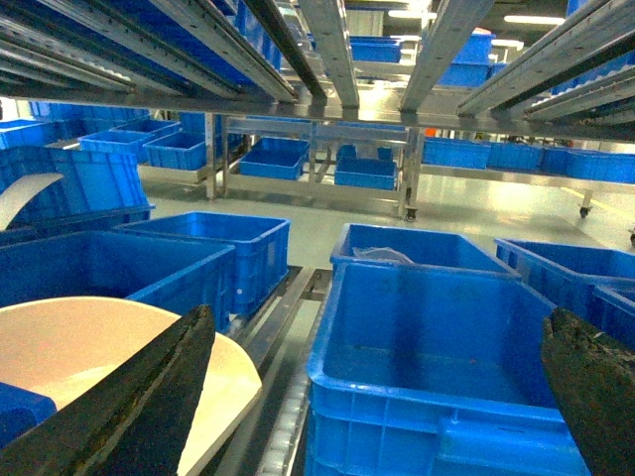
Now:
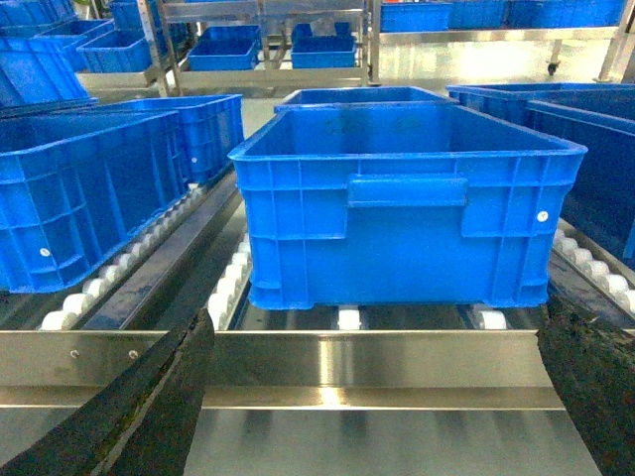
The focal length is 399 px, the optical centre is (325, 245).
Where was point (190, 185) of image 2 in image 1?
[230, 317]
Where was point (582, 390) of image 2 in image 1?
on the gripper
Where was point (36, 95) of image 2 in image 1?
[101, 202]
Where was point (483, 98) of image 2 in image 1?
[540, 267]
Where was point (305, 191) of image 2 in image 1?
[388, 428]
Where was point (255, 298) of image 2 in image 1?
out of view
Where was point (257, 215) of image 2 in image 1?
[329, 442]
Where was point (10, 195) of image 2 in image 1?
hidden
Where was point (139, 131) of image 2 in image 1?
[197, 273]
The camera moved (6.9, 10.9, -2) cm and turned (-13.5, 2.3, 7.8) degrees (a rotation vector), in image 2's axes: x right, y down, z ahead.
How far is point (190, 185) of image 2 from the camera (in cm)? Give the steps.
Same point in image 1: (230, 317)
Lens distortion: small
With the camera's turn undone = (230, 317) rotated by (13.5, -2.3, -7.8) degrees = (219, 236)
Disparity in y = 236 - 185 = 51 px
Pixels from centre = 236 - 245 = -9 px
Depth = (focal length * move down - pixels from centre * move ahead) / disparity = (399 * 10.9 - (-9) * (-2)) / 51 = (4349.1 - 18) / 51 = 4331.1 / 51 = 84.9 cm
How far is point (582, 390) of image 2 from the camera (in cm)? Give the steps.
Same point in image 1: it moves with the camera, so can't triangulate
Estimated depth ~ 7.9 cm
